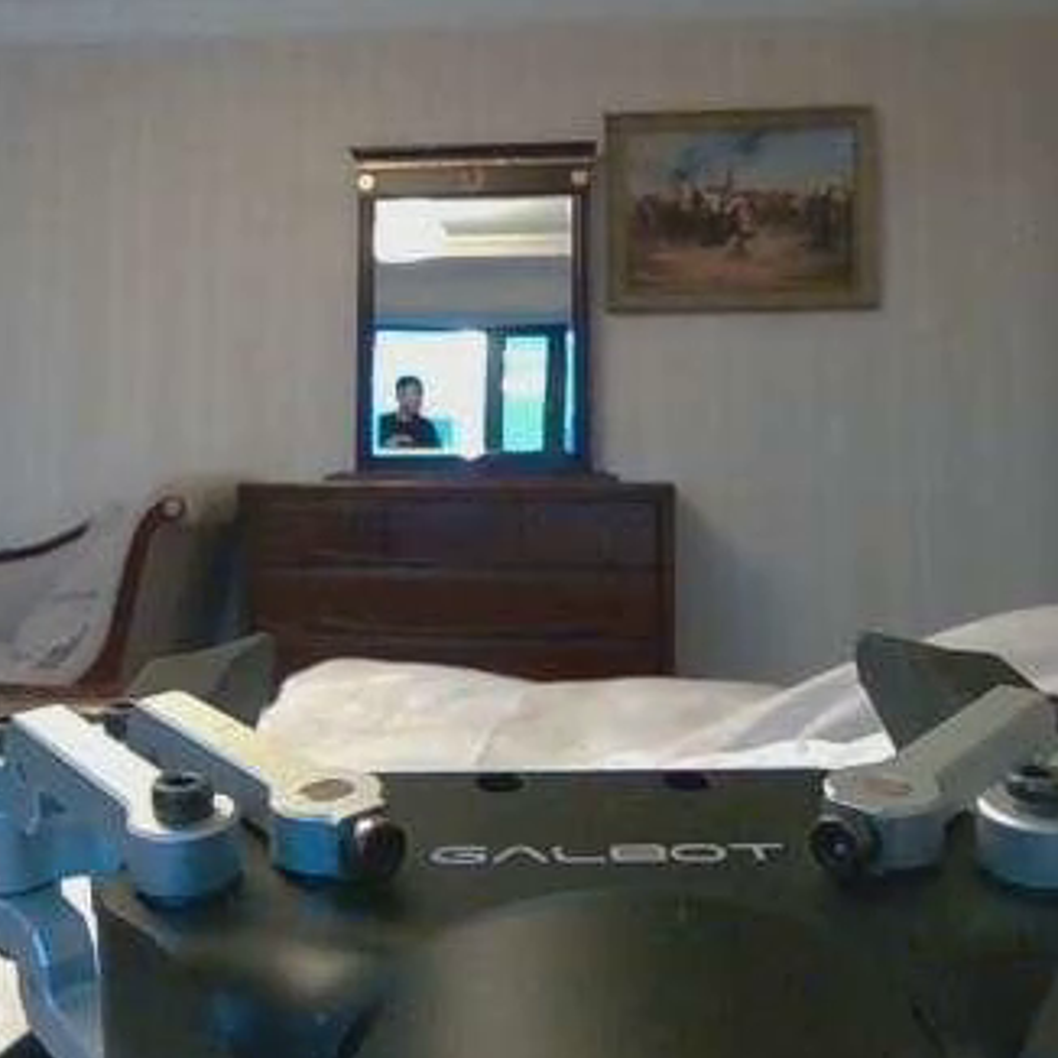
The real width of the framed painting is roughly 2.5 feet.
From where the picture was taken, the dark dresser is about 10.7 feet away.
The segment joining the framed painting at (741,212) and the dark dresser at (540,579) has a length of 4.2 feet.
